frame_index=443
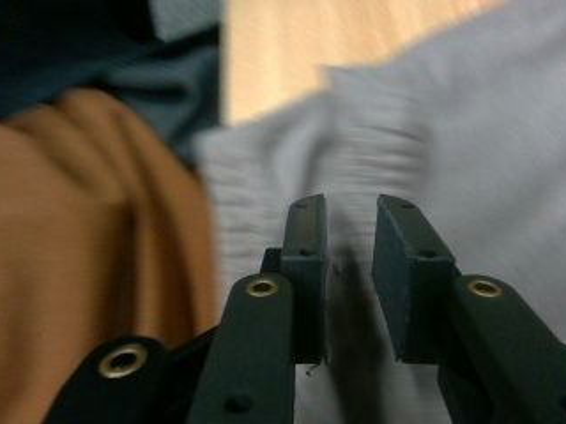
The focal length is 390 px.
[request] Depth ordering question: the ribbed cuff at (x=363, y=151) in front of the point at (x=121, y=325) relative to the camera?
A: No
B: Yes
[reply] B
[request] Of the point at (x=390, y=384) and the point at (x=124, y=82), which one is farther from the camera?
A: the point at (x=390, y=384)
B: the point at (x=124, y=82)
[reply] B
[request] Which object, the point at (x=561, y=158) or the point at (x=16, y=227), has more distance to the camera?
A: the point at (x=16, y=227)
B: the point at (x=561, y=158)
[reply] A
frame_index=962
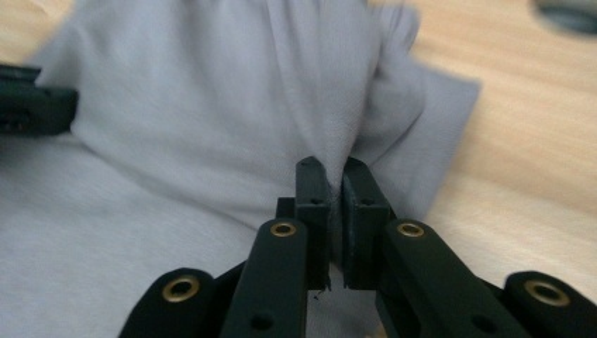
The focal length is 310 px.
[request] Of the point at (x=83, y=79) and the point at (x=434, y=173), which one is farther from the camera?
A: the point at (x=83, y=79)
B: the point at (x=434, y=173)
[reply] A
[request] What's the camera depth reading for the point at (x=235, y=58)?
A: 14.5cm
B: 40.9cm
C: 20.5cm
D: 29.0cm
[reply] A
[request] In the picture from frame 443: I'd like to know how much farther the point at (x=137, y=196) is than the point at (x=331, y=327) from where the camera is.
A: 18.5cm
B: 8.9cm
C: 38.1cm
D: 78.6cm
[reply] B
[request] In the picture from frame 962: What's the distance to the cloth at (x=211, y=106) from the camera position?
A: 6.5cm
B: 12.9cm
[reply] B
